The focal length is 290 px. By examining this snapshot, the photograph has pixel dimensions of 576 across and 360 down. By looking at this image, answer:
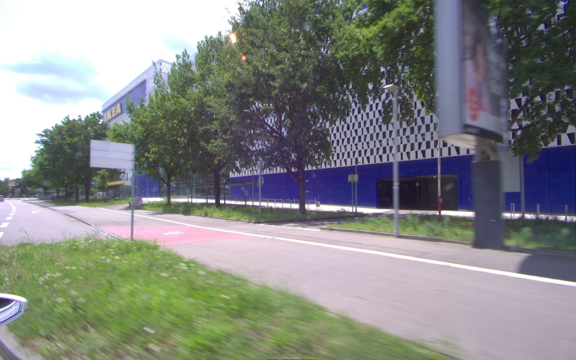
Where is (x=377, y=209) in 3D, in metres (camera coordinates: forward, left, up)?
(28.59, -8.66, -2.26)

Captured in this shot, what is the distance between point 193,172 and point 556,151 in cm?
3570

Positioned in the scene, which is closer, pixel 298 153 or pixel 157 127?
pixel 298 153

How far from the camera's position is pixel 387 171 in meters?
30.0

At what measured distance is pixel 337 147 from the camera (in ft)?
112

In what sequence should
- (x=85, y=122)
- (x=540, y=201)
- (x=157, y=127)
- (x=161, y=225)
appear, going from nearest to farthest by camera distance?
1. (x=161, y=225)
2. (x=540, y=201)
3. (x=157, y=127)
4. (x=85, y=122)

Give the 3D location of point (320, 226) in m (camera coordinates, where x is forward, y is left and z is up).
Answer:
(13.18, -1.43, -1.74)

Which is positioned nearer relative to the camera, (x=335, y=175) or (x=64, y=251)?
(x=64, y=251)

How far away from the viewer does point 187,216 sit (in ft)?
64.3

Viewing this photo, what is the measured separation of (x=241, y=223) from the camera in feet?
48.0

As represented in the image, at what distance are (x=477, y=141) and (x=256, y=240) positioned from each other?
6.67m

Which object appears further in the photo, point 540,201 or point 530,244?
point 540,201

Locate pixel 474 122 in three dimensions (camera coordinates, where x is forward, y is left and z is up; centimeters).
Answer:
(640, -404, 132)

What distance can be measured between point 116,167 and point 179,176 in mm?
31696

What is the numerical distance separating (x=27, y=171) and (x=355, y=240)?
88.4m

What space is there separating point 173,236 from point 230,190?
3837cm

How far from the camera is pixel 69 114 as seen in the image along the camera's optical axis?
165 ft

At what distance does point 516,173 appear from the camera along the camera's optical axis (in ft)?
56.4

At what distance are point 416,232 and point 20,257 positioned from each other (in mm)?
10202

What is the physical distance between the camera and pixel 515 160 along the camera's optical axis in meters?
17.2

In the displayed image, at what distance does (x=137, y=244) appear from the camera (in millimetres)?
7502

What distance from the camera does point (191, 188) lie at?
43.4 m

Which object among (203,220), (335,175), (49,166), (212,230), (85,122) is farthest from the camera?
(49,166)
